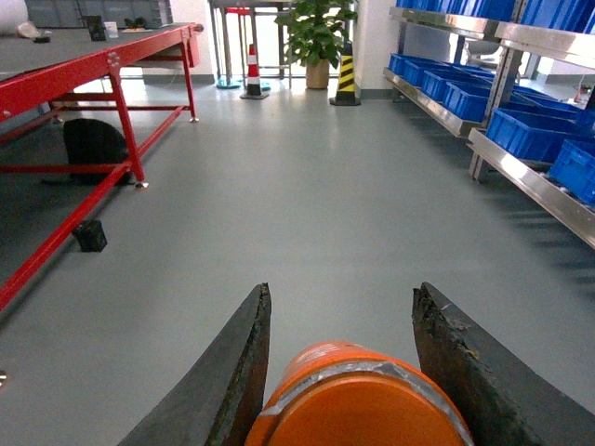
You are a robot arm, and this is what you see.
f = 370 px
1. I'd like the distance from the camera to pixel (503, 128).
199.4 cm
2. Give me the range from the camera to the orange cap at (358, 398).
6.4 cm
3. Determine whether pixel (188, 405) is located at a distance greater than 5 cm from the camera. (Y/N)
Y
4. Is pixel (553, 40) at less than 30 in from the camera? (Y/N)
N
